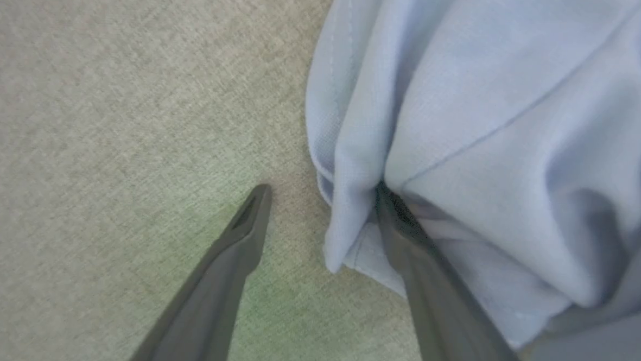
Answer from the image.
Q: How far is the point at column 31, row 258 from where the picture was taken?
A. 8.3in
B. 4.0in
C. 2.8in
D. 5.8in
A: B
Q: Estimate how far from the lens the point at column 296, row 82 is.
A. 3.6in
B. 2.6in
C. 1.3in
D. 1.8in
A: A
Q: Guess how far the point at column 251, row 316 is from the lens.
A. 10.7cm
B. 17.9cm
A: A
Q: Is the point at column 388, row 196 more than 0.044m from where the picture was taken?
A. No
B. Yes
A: B
